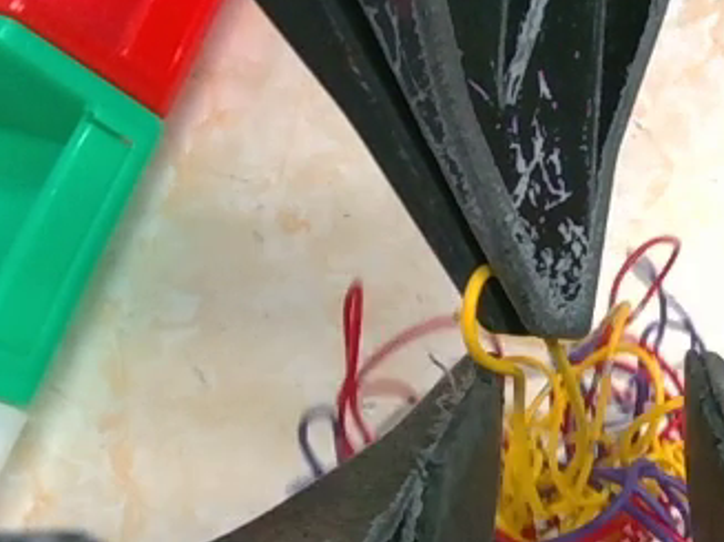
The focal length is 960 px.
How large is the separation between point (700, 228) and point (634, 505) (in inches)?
9.83

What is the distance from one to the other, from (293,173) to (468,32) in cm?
30.7

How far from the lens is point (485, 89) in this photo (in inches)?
4.80

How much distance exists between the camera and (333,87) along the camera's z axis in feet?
0.42

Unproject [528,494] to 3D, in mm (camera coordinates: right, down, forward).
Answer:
(31, 42, 177)

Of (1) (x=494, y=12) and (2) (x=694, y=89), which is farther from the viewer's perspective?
(2) (x=694, y=89)

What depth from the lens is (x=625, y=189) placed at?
1.328 feet

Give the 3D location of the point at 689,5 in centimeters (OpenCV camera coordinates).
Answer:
(15.5, -12.8, 43.4)

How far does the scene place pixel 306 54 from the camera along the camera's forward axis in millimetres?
127

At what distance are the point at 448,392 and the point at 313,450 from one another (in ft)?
0.86

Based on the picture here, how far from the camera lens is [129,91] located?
39.6 cm

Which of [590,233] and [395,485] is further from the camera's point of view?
[590,233]

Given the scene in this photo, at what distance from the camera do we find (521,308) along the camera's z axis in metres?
0.13

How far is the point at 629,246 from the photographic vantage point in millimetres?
395

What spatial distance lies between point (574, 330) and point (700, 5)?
1.158ft

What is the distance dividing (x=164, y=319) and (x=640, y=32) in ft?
0.99

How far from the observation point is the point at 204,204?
0.42 m

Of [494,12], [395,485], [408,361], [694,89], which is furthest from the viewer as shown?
[694,89]

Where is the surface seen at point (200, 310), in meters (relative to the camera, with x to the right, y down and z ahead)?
(-0.061, 0.016, 0.407)

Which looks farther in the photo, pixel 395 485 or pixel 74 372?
pixel 74 372

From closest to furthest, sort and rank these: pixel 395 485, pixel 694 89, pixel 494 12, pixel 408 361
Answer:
1. pixel 395 485
2. pixel 494 12
3. pixel 408 361
4. pixel 694 89

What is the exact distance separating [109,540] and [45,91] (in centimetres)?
16.8

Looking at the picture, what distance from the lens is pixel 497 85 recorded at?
123mm
